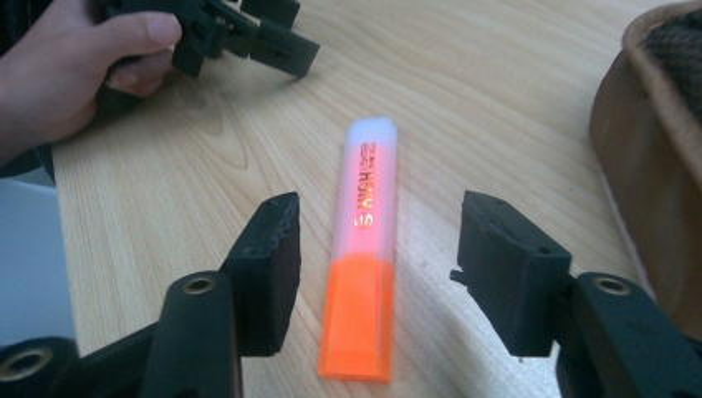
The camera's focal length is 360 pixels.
Q1. Camera distance of the surface at (163, 282)? Roughly is fine. Don't use digits.
A1. sixteen centimetres

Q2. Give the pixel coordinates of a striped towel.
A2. striped towel not visible

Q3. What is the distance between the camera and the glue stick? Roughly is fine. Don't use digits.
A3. not found

Q4. Where along the depth axis is the surface at (189, 29), counting from the camera? Roughly is fine. Don't use digits.
A4. nineteen centimetres

Q5. Where in the image can you see a highlighter?
A5. (365, 249)

